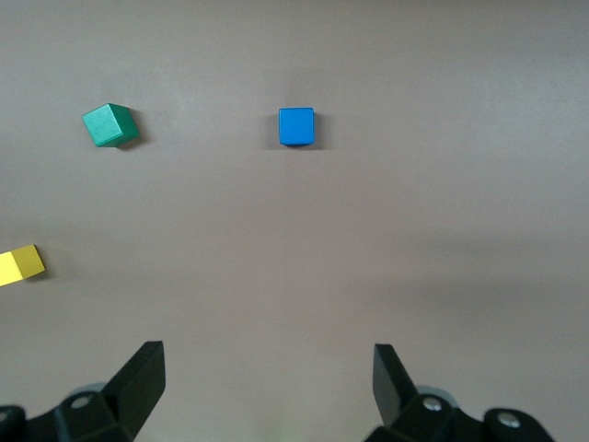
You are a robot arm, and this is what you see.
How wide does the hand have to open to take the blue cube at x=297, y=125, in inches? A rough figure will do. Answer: 2 in or so.
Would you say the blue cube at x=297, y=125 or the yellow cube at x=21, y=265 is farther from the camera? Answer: The yellow cube is farther.
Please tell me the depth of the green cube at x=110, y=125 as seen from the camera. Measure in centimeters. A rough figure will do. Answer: It's 52 cm away.
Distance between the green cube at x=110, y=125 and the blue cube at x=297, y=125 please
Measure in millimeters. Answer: approx 276 mm
